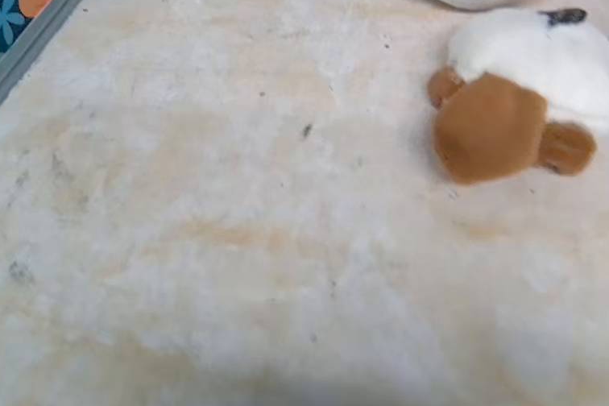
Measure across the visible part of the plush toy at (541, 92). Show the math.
Actual size ≈ 6.3 cm
Opposite edges: (535, 12), (547, 167)
Size in pixels = sqrt((547 - 535)^2 + (167 - 12)^2) = 155 px
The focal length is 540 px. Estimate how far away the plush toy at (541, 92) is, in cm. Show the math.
Depth = focal length * actual size / size in pixels = 540 * 6.3 / 155 = 21.9 cm
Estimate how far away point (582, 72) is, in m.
0.207
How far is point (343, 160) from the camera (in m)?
0.238
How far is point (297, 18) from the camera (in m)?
0.305
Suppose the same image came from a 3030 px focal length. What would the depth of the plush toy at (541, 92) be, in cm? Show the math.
Depth = focal length * actual size / size in pixels = 3030 * 6.3 / 155 = 123.2 cm
